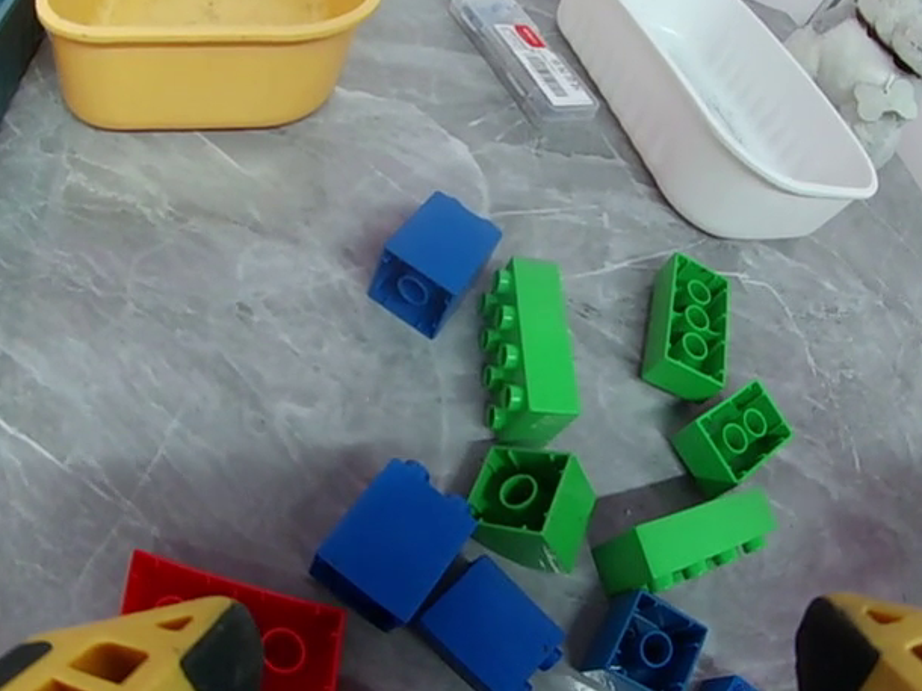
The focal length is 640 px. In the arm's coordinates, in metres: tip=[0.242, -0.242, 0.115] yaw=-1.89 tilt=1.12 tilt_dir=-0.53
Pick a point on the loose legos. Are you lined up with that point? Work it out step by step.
Loose legos: at (528, 353)
Going straight down, the gripper lands at: (399, 666)
Error right in the image ≈ 0.029 m
Error up in the image ≈ 0.106 m
Image right, in the arm's axes = (cos(yaw), sin(yaw)) = (cos(-1.89), sin(-1.89)) = (-0.314, -0.949)
Image up, in the arm's axes = (-sin(yaw), cos(yaw)) = (0.949, -0.314)
Move = error right * image right + error up * image up = 0.029 * (-0.314, -0.949) + 0.106 * (0.949, -0.314) = (0.091, -0.061) m
Target = tip + move = (0.242, -0.242) + (0.091, -0.061) = (0.333, -0.303) m
Length of the move = sqrt(0.091^2 + (-0.061)^2) = 0.110 m
Lined up (within 0.02 m)? 0.110 >= 0.02, so no
